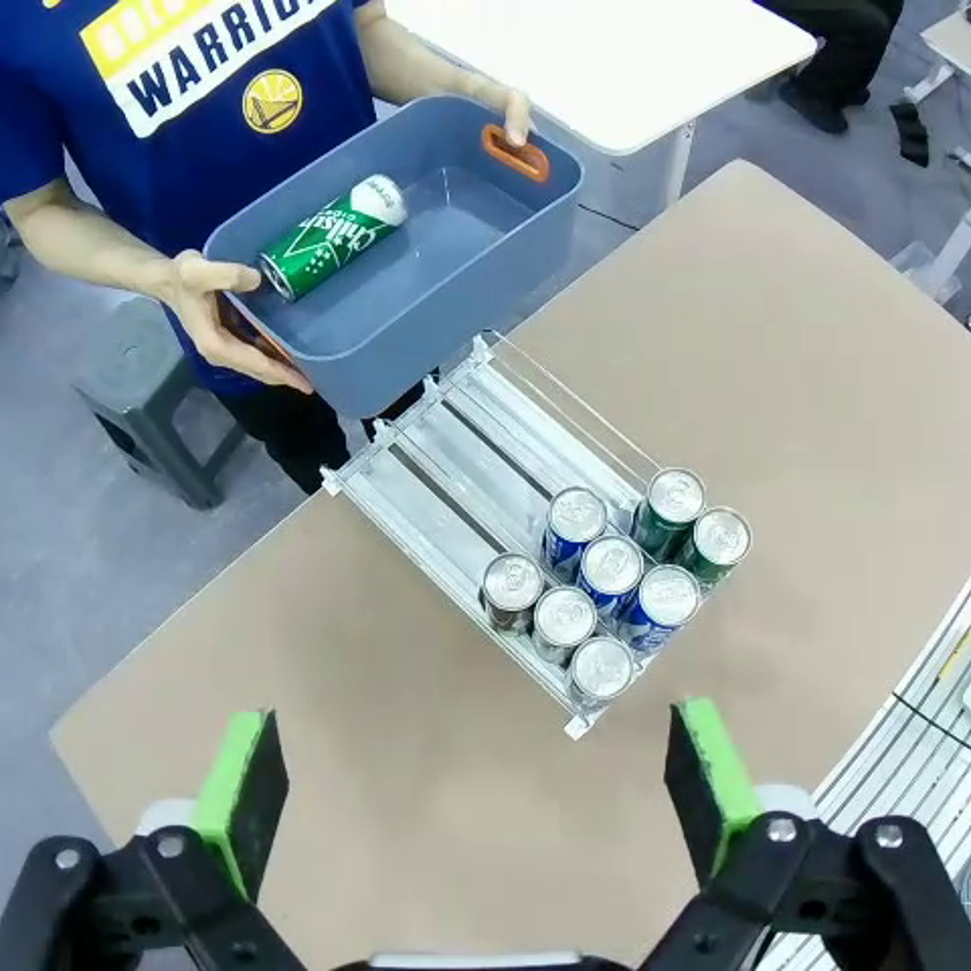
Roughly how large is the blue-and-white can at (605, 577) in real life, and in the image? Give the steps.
Physical span ≈ 5.7 cm
Opposite edges: (593, 599), (627, 539)
Apparent span = √((627 - 593)² + (599 - 539)²) = 69 px
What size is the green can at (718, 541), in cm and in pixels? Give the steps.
Physical span ≈ 6.1 cm
Opposite edges: (691, 569), (741, 519)
Apparent span = √((741 - 691)² + (569 - 519)²) = 71 px
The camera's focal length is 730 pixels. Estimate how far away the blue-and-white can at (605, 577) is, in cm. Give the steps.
Depth = focal length × physical span / apparent span = 730 × 5.7 / 69 = 60.3 cm
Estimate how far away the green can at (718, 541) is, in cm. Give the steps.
Depth = focal length × physical span / apparent span = 730 × 6.1 / 71 = 62.7 cm
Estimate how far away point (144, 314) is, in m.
1.486
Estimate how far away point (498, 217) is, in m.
0.636
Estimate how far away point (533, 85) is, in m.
1.037
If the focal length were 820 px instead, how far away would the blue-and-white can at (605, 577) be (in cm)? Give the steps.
Depth = focal length × physical span / apparent span = 820 × 5.7 / 69 = 67.7 cm
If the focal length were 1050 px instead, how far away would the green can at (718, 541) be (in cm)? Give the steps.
Depth = focal length × physical span / apparent span = 1050 × 6.1 / 71 = 90.2 cm
